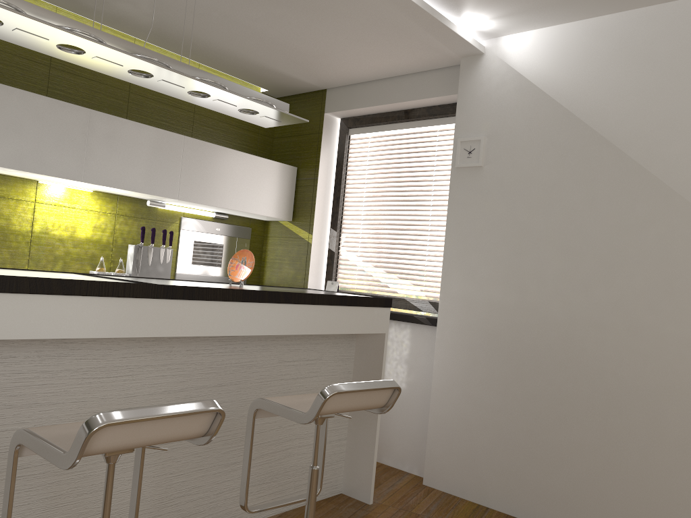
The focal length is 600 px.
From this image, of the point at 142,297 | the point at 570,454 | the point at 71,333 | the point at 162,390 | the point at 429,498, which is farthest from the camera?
the point at 429,498

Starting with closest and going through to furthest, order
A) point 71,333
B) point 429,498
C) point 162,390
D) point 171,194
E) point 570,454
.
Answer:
1. point 71,333
2. point 162,390
3. point 570,454
4. point 429,498
5. point 171,194

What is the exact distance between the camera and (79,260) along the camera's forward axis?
3823 mm

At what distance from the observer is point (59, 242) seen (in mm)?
3721

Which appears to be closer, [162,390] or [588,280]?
[162,390]

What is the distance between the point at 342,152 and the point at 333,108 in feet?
1.14

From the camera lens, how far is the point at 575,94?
3.27 metres

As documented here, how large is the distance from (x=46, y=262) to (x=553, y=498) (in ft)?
10.6

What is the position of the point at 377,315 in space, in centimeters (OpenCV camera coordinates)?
(17, 31, 323)

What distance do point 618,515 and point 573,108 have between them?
211 centimetres

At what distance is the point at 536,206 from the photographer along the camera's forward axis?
11.0 ft

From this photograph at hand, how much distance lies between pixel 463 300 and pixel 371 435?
97 centimetres

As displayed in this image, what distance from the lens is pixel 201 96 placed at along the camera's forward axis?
275 cm

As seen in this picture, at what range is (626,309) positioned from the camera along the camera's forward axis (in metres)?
3.01

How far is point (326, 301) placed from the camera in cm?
291

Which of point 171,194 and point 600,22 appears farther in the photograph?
point 171,194

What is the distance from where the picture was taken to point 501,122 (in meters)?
3.55

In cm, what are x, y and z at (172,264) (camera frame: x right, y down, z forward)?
(-126, 4, 434)

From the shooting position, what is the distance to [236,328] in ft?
8.21

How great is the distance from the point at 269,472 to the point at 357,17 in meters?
2.47

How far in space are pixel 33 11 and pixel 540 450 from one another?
3.09m

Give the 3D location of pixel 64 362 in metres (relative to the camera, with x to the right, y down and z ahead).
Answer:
(-1.02, 0.38, 2.17)

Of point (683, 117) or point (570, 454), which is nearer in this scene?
point (683, 117)
